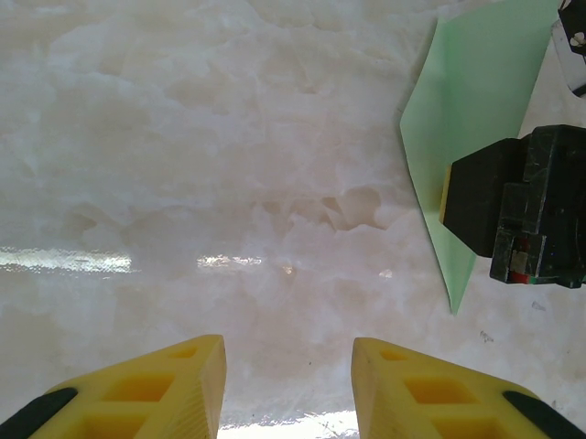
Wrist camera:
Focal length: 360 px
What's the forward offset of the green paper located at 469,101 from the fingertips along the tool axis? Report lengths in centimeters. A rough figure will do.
The green paper located at 469,101: 17cm.
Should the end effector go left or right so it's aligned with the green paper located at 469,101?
For the green paper located at 469,101, it's right.
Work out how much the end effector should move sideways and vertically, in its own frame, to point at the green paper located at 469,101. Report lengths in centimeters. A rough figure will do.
Shift 12cm right and 4cm up.
